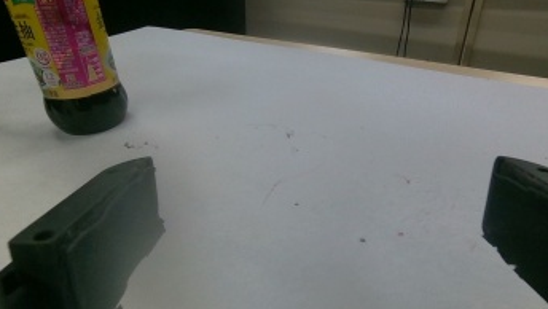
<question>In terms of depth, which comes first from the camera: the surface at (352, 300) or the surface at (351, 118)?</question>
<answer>The surface at (352, 300)</answer>
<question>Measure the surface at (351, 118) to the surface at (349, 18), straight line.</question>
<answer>52.2 in</answer>
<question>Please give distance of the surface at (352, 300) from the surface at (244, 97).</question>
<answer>9.7 in</answer>
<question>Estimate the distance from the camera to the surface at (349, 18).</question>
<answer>58.2 in</answer>
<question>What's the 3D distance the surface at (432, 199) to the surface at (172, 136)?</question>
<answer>8.1 in</answer>
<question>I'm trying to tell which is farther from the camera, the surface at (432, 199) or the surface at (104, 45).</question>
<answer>The surface at (104, 45)</answer>
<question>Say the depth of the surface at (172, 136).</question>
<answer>11.6 in</answer>
